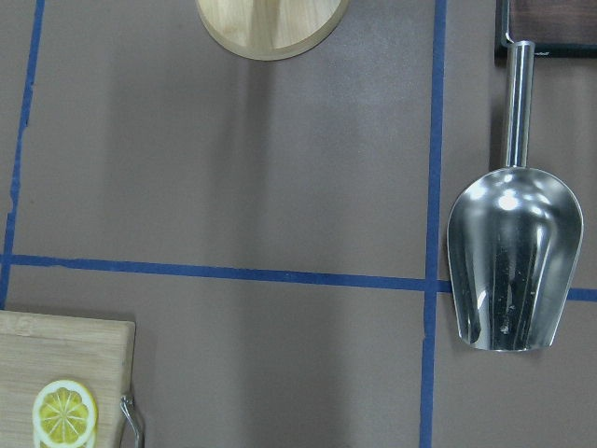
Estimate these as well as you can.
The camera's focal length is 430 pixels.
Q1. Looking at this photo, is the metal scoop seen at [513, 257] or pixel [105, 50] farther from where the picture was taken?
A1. Pixel [105, 50]

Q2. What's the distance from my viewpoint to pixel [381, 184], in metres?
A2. 0.378 metres

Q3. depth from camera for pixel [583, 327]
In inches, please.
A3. 13.7 inches

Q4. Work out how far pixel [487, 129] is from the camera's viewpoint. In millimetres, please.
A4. 372 millimetres

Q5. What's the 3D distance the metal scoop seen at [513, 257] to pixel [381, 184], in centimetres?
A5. 12.0 centimetres

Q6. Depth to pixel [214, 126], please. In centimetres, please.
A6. 40.2 centimetres

